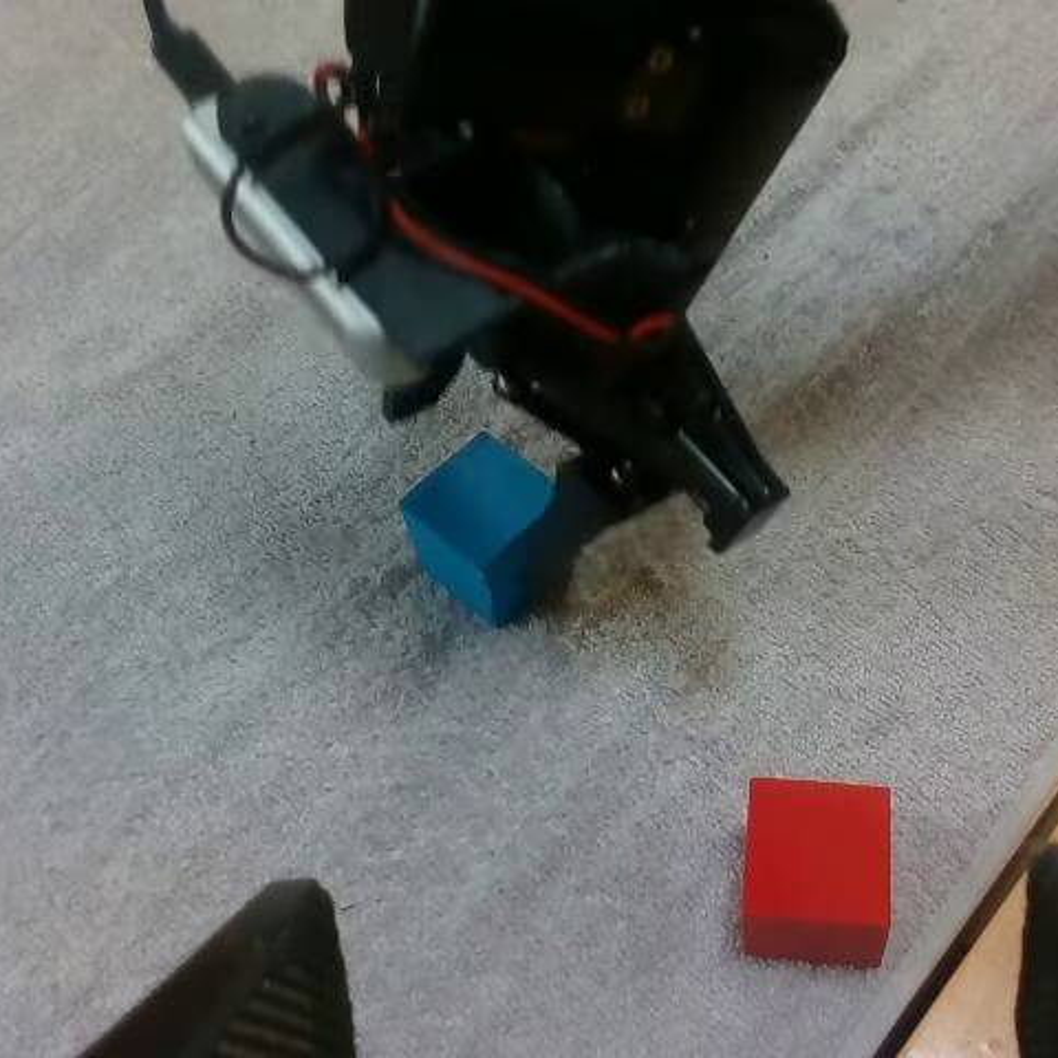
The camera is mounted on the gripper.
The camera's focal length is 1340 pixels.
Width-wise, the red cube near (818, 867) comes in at 3.6 centimetres.
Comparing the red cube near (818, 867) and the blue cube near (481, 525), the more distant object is the blue cube.
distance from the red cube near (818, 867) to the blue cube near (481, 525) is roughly 15.1 centimetres
